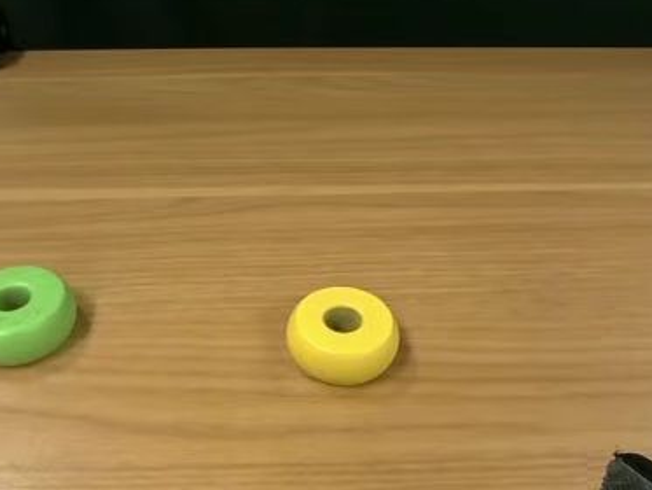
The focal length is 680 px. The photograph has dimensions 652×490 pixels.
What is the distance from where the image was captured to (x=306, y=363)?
0.961 ft

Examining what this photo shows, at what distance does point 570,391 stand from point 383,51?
385mm

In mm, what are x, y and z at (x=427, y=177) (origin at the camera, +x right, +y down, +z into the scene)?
(63, -43, 437)

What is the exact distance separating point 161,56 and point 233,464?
416 mm

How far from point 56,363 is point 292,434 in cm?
11.2

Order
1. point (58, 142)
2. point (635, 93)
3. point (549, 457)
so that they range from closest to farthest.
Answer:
point (549, 457)
point (58, 142)
point (635, 93)

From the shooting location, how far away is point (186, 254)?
362 millimetres

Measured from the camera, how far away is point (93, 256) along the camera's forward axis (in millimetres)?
357

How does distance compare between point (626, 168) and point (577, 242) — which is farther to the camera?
point (626, 168)

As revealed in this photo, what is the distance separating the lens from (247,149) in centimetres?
45.6

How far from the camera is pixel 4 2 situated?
26.51 inches

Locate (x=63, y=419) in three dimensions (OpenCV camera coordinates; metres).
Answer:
(-0.108, 0.072, 0.272)

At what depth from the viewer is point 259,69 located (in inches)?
22.22

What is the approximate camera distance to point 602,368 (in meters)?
0.314

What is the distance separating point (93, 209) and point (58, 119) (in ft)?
0.407

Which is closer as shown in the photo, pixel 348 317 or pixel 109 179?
pixel 348 317

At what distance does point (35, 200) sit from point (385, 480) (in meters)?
0.266

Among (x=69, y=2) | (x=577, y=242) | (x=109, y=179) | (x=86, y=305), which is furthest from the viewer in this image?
(x=69, y=2)

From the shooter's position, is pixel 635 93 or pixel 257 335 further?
pixel 635 93

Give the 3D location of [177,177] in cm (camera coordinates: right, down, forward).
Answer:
(-9.4, -4.3, 42.3)

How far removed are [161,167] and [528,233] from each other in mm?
228

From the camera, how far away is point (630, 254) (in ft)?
1.260

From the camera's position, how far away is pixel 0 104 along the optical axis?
1.622 ft
